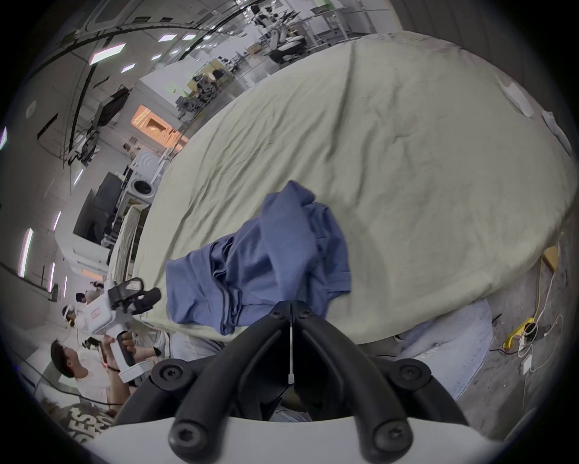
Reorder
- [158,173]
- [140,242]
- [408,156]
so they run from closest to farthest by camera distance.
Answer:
1. [408,156]
2. [140,242]
3. [158,173]

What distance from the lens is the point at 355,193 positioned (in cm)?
20.3

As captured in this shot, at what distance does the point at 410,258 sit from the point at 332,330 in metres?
0.128

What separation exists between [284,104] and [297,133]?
0.191 m

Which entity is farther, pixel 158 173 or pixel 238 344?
pixel 158 173

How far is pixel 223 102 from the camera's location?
3.427 m

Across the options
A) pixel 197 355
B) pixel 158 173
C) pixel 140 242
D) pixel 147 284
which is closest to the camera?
pixel 197 355

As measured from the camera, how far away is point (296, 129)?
0.321m

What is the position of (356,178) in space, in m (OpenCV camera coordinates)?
(0.089, -0.071, 0.210)

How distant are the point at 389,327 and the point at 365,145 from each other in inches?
9.47

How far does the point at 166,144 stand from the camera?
5312 millimetres

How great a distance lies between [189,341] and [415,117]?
688 millimetres

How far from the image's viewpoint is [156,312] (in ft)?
1.274

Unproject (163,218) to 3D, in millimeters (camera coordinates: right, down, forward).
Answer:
(-529, -58, 596)

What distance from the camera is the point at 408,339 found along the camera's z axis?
175 mm

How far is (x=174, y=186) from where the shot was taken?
2.200ft

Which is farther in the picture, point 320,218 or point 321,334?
point 320,218

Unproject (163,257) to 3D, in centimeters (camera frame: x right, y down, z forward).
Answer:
(-39.8, 8.0, 44.6)

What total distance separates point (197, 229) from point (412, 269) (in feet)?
1.371

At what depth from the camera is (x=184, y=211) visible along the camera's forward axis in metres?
0.465

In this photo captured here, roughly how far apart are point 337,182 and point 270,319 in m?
0.197

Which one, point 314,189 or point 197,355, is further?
point 197,355

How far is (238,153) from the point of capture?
16.21 inches
